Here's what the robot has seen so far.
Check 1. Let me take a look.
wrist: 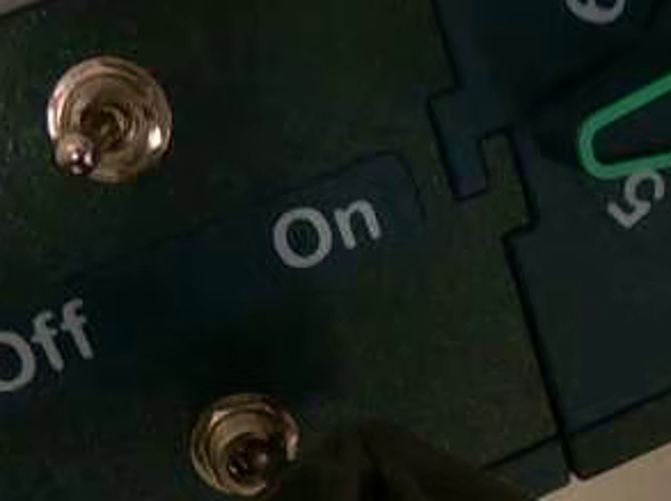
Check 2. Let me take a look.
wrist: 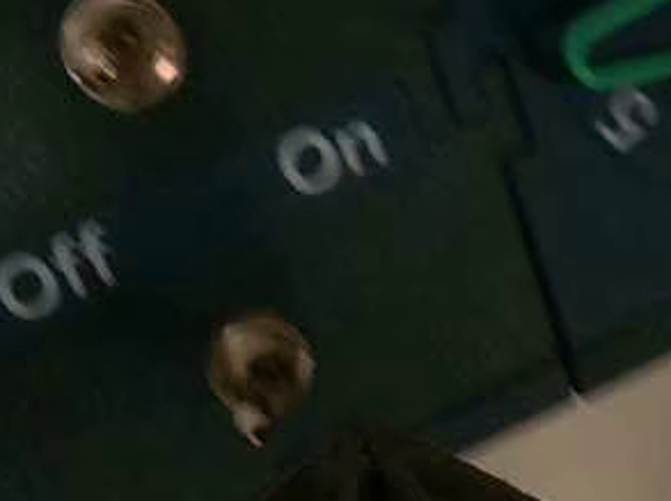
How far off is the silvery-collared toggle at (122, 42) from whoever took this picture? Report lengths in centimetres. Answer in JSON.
{"value_cm": 14.6}
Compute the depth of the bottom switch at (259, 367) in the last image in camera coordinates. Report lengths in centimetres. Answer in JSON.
{"value_cm": 16.2}
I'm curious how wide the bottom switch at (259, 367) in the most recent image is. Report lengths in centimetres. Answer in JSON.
{"value_cm": 1.8}
